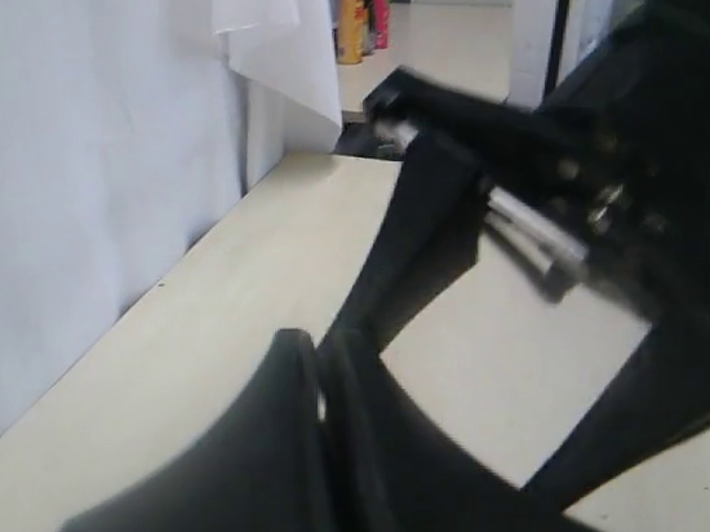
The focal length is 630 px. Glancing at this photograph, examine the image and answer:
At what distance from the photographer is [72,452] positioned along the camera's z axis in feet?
1.711

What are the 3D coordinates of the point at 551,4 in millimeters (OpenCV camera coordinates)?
(386, -514, 1252)

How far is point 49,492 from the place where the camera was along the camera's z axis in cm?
48.7

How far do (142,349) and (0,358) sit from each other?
0.141 metres

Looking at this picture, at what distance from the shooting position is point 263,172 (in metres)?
1.027

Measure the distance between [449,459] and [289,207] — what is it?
2.821 feet

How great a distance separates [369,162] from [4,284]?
66.4 centimetres

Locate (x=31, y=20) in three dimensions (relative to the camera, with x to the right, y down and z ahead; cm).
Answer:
(-25.8, -19.6, 49.4)

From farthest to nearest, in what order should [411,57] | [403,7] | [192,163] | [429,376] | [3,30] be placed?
[403,7] > [411,57] > [192,163] > [429,376] > [3,30]

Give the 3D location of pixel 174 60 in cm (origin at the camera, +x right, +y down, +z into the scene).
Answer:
(-20.7, -23.7, 71.6)

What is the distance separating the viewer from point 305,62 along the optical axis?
946mm

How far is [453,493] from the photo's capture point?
66 millimetres

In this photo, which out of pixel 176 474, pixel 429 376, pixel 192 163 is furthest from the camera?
pixel 192 163

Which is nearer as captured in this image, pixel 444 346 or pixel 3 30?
pixel 3 30

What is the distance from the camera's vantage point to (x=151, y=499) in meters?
0.062

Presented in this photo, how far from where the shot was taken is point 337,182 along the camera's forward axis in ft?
3.268

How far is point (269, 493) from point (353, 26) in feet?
6.137

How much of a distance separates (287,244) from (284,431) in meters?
0.751

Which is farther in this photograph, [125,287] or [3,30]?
[125,287]

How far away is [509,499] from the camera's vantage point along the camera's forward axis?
6.6 cm

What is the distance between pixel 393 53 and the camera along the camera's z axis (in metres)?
1.948

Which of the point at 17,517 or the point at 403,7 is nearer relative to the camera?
the point at 17,517

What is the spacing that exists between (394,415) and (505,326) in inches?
22.99
